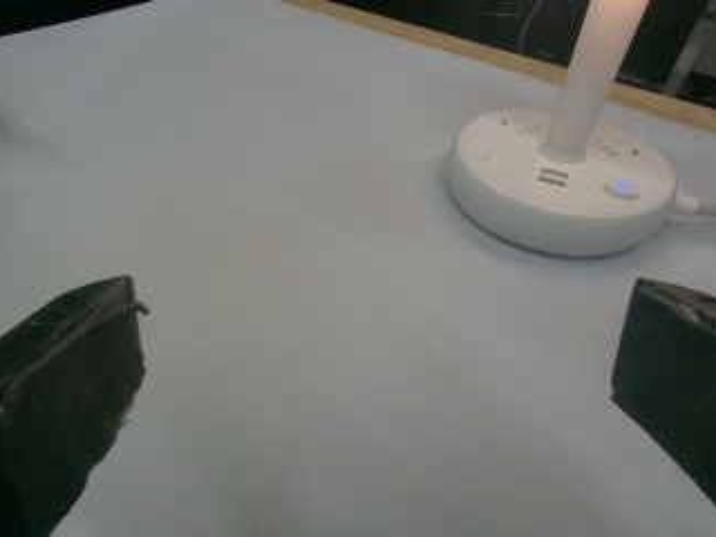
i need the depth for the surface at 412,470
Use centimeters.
about 17.1 cm
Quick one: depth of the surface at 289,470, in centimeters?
about 16.8 cm
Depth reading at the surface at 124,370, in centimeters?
about 7.9 cm
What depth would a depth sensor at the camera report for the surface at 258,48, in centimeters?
about 45.6 cm
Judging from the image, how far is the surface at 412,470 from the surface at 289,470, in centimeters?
about 4.3 cm
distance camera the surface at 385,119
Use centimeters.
about 36.1 cm
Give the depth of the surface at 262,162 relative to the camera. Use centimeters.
about 31.1 cm
